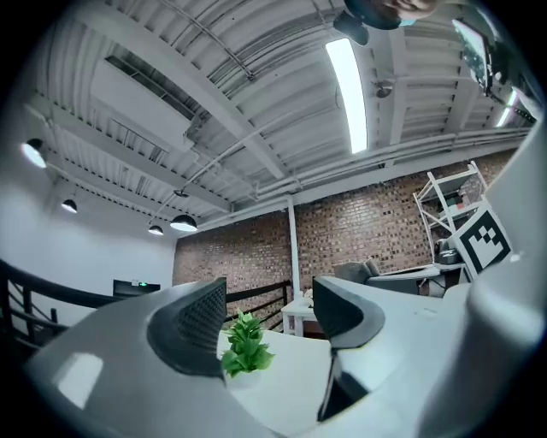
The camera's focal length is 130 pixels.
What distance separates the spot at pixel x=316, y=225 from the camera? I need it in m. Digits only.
2.191
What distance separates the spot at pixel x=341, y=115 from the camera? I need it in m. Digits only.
1.389
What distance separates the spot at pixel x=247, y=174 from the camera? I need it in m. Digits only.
2.498
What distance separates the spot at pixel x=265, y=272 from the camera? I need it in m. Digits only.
2.404
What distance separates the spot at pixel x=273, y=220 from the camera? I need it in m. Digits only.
2.714
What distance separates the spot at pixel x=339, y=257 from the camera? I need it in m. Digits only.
1.827
